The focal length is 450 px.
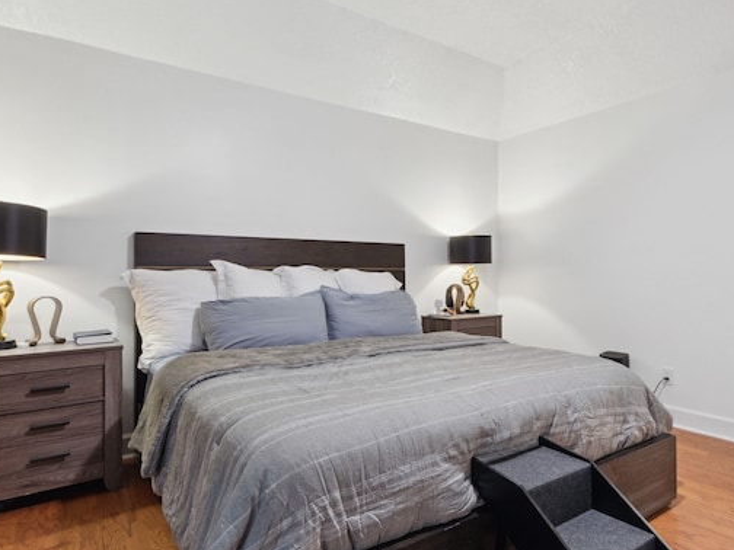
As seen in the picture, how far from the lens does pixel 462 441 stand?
132cm

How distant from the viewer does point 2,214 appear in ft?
6.96

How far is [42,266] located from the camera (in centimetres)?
254

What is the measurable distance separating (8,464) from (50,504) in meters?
0.28

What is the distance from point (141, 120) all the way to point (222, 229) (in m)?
0.77

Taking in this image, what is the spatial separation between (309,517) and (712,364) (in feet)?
9.73

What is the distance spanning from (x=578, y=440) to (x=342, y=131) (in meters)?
2.72

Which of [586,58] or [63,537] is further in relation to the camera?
[586,58]

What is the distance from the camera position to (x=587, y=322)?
358 cm

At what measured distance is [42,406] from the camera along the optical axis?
7.05 feet

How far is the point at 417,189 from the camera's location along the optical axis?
3.88 metres

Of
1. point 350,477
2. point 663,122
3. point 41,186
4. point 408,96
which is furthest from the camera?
point 408,96

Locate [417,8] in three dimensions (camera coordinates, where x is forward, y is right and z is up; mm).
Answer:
(3103, 352, 1832)

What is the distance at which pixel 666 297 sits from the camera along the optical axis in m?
3.05

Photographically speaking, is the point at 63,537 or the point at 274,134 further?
the point at 274,134

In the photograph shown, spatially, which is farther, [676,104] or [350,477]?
[676,104]

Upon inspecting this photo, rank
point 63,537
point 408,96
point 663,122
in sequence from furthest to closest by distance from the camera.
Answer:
1. point 408,96
2. point 663,122
3. point 63,537

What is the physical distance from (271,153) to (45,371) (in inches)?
72.5

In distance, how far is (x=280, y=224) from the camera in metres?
3.23

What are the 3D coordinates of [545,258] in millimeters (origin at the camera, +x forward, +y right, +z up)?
(3928, 1604, 149)

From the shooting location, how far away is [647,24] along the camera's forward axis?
2942 mm

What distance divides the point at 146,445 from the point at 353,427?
108 centimetres

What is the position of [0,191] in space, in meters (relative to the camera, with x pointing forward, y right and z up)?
(2.47, -1.87, 0.43)
